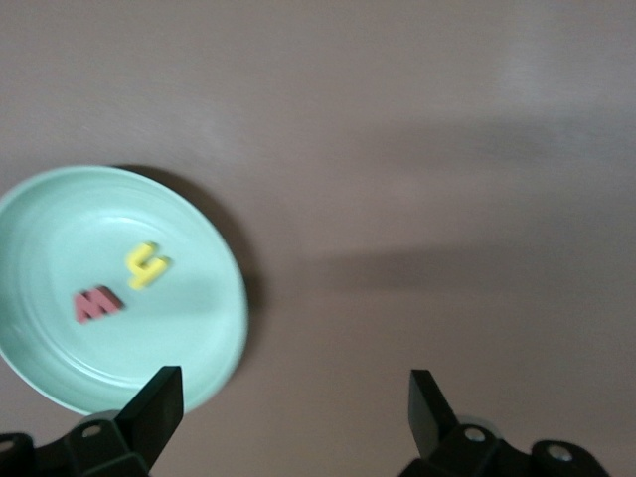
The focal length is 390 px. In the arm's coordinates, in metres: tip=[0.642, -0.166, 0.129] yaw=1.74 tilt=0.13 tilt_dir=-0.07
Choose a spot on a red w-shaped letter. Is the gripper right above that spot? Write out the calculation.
Red w-shaped letter: pixel (98, 303)
Where the gripper would land: (313, 286)
Offset right in the image ~ -0.165 m
Offset up in the image ~ -0.009 m
Image right, in the arm's axes = (cos(yaw), sin(yaw)) = (cos(1.74), sin(1.74)) = (-0.168, 0.986)
Image up, in the arm's axes = (-sin(yaw), cos(yaw)) = (-0.986, -0.168)
Move = offset right * image right + offset up * image up = -0.165 * (-0.168, 0.986) + (-0.009) * (-0.986, -0.168) = (0.037, -0.161) m
Target = tip + move = (0.642, -0.166) + (0.037, -0.161) = (0.679, -0.327) m
Distance to move = sqrt(0.037**2 + (-0.161)**2) = 0.165 m
Lined up (within 0.02 m)? 0.165 >= 0.02, so no
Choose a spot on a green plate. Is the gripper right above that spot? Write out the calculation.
Green plate: pixel (199, 297)
Where the gripper would land: (313, 286)
Offset right in the image ~ -0.087 m
Offset up in the image ~ -0.006 m
Image right, in the arm's axes = (cos(yaw), sin(yaw)) = (cos(1.74), sin(1.74)) = (-0.168, 0.986)
Image up, in the arm's axes = (-sin(yaw), cos(yaw)) = (-0.986, -0.168)
Move = offset right * image right + offset up * image up = -0.087 * (-0.168, 0.986) + (-0.006) * (-0.986, -0.168) = (0.021, -0.085) m
Target = tip + move = (0.642, -0.166) + (0.021, -0.085) = (0.663, -0.251) m
Distance to move = sqrt(0.021**2 + (-0.085)**2) = 0.088 m
Lined up (within 0.02 m)? 0.088 >= 0.02, so no
